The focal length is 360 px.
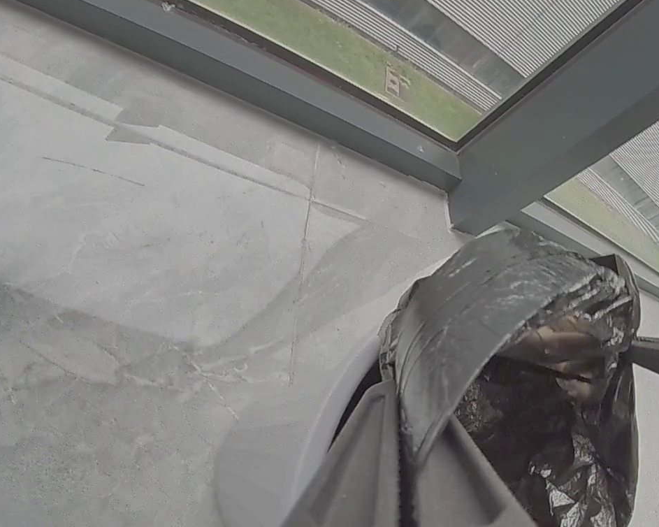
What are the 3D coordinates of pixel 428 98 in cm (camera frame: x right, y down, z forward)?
(14.9, -25.4, 50.7)

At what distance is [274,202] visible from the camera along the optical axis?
1.392 ft

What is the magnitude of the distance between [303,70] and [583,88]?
397 mm

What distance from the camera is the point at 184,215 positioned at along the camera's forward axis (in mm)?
364

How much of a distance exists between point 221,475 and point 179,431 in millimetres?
51

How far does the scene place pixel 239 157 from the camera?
16.57 inches

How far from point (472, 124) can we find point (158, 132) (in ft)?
1.543

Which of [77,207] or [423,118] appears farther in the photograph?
[423,118]

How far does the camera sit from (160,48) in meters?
0.379

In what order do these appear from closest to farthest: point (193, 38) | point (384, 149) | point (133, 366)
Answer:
point (133, 366), point (193, 38), point (384, 149)

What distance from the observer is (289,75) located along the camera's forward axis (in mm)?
456

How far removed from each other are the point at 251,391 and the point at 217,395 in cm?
3.3

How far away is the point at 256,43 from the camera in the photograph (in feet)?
1.444

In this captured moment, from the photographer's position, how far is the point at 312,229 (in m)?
0.438

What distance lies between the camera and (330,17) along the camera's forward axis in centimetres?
41.8

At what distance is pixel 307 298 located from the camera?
15.93 inches

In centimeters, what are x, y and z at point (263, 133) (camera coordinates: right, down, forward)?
(-8.8, -16.3, 45.0)

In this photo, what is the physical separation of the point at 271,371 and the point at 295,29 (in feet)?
1.388

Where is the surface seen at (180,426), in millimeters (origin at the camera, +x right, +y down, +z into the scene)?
(-128, 139, 299)

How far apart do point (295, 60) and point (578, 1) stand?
40.3 cm

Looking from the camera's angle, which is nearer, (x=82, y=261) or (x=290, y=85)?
(x=82, y=261)

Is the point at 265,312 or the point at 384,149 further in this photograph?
the point at 384,149

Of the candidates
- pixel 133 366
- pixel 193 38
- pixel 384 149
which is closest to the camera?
pixel 133 366
